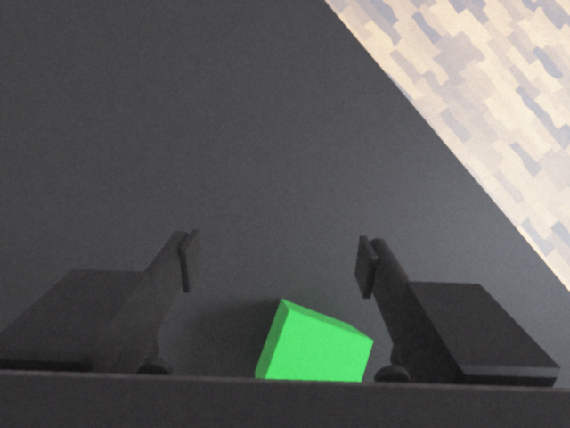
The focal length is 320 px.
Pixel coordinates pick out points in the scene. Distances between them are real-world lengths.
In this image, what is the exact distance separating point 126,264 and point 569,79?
1.398 meters

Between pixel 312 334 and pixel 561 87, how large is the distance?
1.316m

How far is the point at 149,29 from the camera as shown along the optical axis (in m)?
0.238

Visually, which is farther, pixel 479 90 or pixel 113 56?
pixel 479 90

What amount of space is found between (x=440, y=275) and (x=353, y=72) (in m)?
0.164

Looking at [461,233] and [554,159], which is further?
[554,159]

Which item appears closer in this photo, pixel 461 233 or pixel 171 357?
pixel 171 357

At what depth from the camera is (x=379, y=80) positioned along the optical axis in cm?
24.9

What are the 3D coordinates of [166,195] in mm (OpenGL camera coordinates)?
(-81, 13, -222)

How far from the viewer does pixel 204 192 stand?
8.84 inches

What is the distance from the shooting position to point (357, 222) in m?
0.231

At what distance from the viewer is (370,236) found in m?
0.231

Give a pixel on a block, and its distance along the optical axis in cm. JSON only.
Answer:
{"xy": [312, 347], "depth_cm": 16.9}

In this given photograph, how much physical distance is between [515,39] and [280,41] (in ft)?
3.869

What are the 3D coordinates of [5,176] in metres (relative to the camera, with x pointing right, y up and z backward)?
(-0.185, 0.025, -0.214)

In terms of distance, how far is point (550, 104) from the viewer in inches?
40.35

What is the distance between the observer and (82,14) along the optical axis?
0.235 metres

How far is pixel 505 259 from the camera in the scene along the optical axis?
0.779ft
